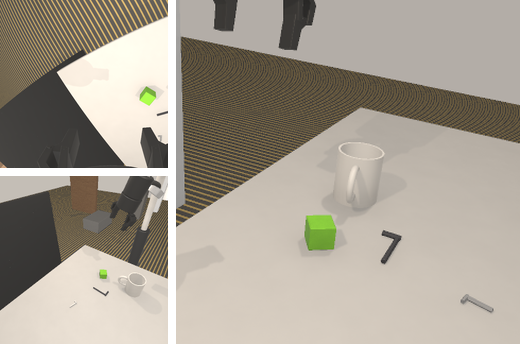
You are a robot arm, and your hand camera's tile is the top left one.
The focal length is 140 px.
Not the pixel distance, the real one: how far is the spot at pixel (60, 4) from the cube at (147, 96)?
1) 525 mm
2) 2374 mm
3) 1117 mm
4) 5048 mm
3
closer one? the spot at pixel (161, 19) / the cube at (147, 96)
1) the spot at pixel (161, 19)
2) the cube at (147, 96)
1
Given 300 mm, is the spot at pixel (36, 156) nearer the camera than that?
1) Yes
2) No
2
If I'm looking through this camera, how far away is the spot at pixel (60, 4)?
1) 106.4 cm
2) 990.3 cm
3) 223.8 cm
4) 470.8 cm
1
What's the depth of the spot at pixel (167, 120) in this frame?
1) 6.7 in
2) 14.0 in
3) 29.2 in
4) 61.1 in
2
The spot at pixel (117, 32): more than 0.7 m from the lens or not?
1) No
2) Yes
2
